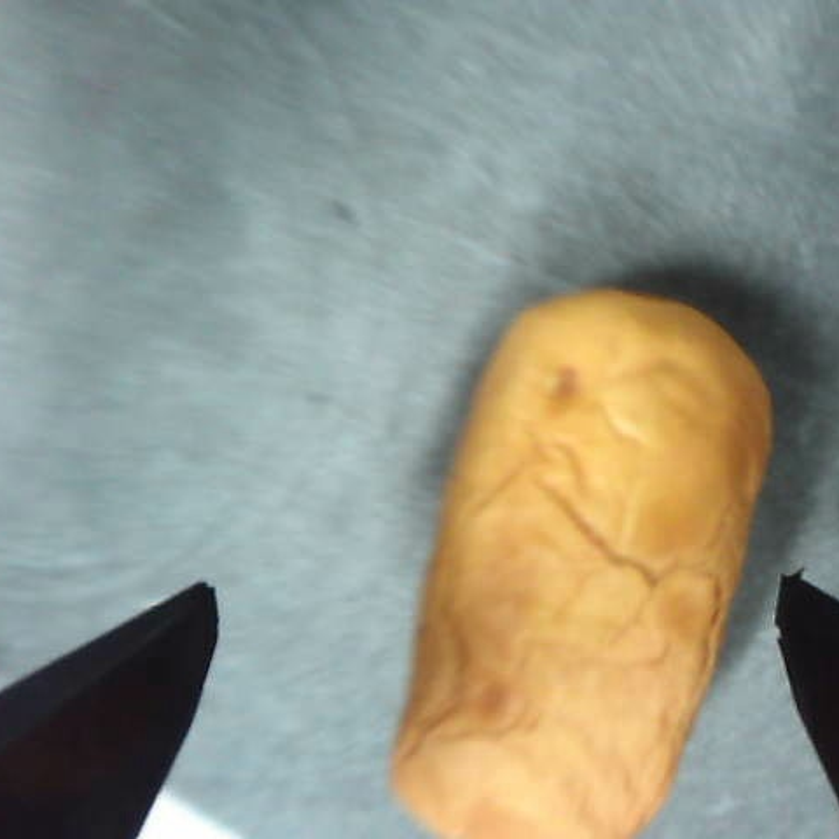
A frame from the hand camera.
Operator: How much space is there between your fingertips and the potato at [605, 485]? No need to be exact.
Robot: 28 mm
